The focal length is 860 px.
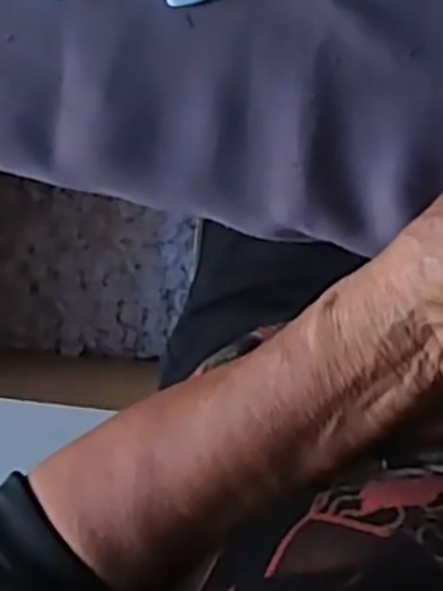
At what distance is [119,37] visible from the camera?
1.109ft

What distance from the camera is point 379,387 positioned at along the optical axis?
0.283 meters

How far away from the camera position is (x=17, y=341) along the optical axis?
2.869 feet

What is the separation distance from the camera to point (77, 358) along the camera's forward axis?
853 mm

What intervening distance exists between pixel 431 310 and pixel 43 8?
197 mm

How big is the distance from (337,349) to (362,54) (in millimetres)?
122

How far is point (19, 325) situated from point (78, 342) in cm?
6.7

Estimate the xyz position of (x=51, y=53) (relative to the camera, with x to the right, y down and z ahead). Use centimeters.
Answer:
(-6.8, -9.7, 34.6)

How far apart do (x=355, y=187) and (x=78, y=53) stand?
12.2 cm

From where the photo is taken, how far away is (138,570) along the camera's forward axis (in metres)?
0.305

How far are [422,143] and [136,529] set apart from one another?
175 millimetres

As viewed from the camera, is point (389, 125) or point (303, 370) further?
point (389, 125)

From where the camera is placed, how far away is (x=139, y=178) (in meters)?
0.342

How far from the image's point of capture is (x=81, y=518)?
305mm

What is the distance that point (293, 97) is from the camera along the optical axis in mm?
331

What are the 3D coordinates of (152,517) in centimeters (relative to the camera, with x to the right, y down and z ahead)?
(-2.3, 7.5, 30.3)

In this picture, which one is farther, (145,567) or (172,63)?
(172,63)

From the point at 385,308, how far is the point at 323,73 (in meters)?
0.109

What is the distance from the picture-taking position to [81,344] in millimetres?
853

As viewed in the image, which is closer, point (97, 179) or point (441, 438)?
point (441, 438)

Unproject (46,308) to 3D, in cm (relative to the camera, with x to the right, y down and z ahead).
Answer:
(-17.1, 1.2, 86.3)
